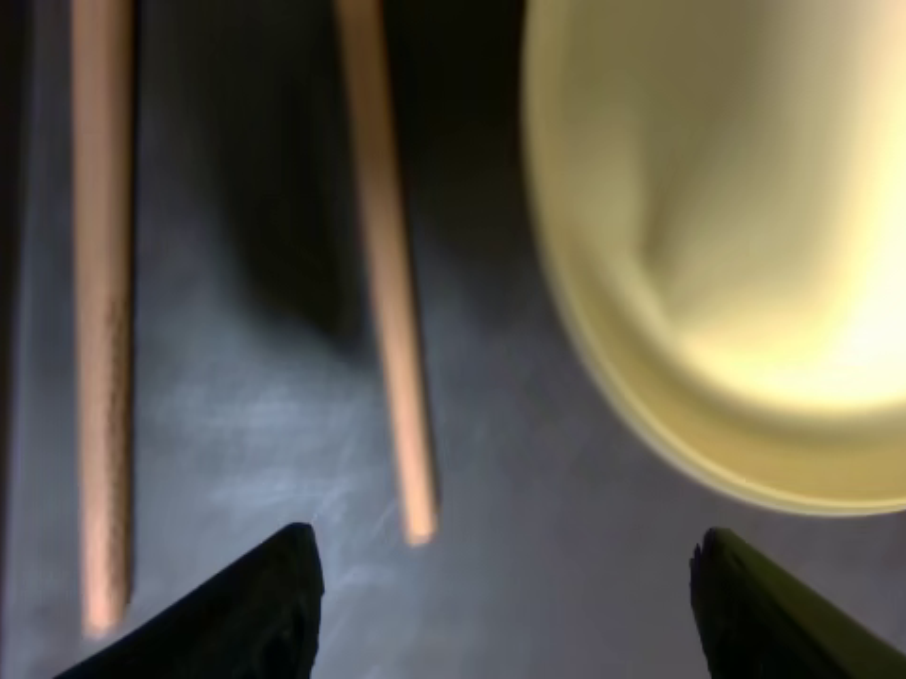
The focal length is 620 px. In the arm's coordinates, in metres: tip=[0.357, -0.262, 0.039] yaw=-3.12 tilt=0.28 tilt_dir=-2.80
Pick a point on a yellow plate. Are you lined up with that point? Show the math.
Yellow plate: pixel (820, 161)
Spot straight below the gripper: (453, 426)
Error right in the picture ~ 0.078 m
Error up in the picture ~ 0.055 m
Picture right, in the arm's axes = (cos(yaw), sin(yaw)) = (cos(-3.12), sin(-3.12)) = (-1.000, -0.022)
Picture up, in the arm's axes = (-sin(yaw), cos(yaw)) = (0.022, -1.000)
Move = error right * picture right + error up * picture up = 0.078 * (-1.000, -0.022) + 0.055 * (0.022, -1.000) = (-0.077, -0.057) m
Target = tip + move = (0.357, -0.262) + (-0.077, -0.057) = (0.280, -0.319) m
Length of the move = sqrt((-0.077)**2 + (-0.057)**2) = 0.096 m
Lined up (within 0.02 m)? 0.096 >= 0.02, so no
